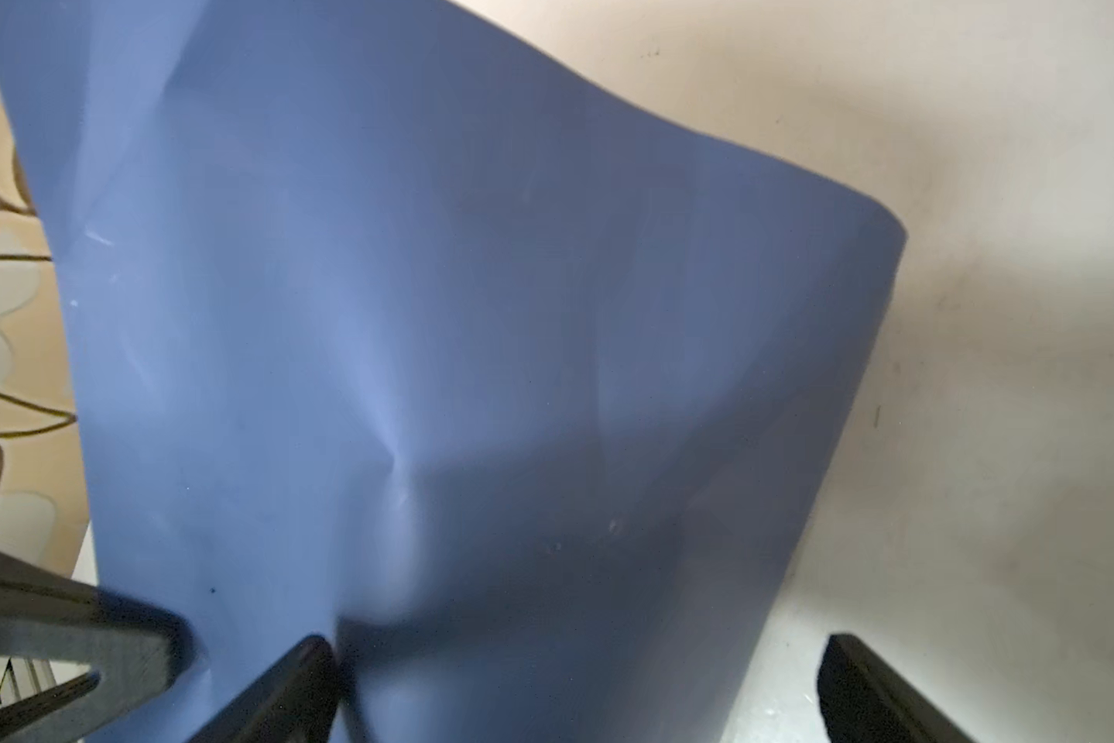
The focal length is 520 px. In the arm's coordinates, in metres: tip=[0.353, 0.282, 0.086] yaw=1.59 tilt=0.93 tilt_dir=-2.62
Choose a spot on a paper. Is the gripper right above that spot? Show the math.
Paper: pixel (424, 208)
Going straight down, the gripper lands at: (706, 618)
Error right in the picture ≈ 0.006 m, after correcting for the viewing angle (in raw pixels, the point is left of the landing spot)
Error up in the picture ≈ 0.061 m
Picture right, in the arm's axes = (cos(yaw), sin(yaw)) = (cos(1.59), sin(1.59)) = (-0.019, 1.000)
Picture up, in the arm's axes = (-sin(yaw), cos(yaw)) = (-1.000, -0.019)
Move = error right × picture right + error up × picture up = 0.006 × (-0.019, 1.000) + 0.061 × (-1.000, -0.019) = (-0.061, 0.005) m
Goal = tip + move = (0.353, 0.282) + (-0.061, 0.005) = (0.292, 0.287) m
Distance to move = √((-0.061)² + 0.005²) = 0.061 m
Lined up (within 0.02 m)? 0.061 ≥ 0.02, so no
